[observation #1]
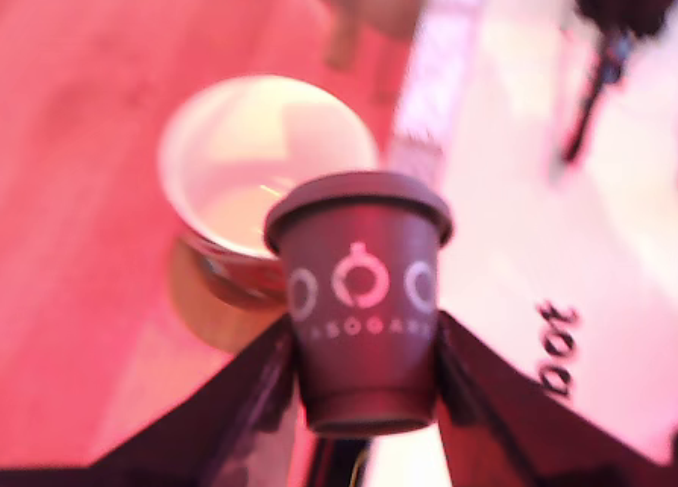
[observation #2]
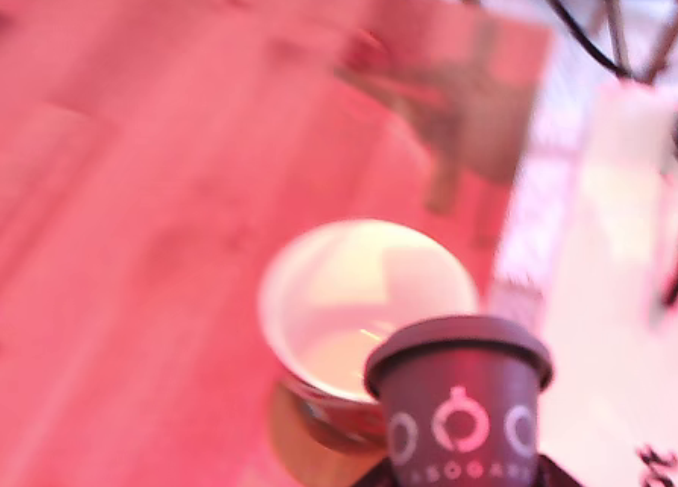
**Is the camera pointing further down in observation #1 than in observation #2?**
yes

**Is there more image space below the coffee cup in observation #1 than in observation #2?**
yes

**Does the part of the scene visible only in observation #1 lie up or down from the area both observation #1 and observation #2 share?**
down

